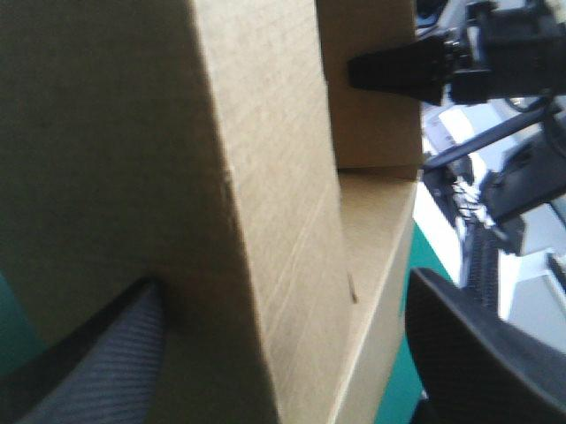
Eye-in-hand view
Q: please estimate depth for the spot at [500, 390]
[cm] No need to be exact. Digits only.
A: 7
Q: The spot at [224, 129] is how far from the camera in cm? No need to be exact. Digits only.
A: 9
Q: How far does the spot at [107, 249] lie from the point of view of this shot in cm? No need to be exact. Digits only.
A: 12
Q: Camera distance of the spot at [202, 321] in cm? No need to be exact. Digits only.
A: 12
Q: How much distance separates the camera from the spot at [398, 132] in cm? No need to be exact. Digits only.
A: 34
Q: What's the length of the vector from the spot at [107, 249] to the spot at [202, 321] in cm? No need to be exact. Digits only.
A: 3
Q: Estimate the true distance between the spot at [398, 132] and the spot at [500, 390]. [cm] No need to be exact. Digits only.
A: 29
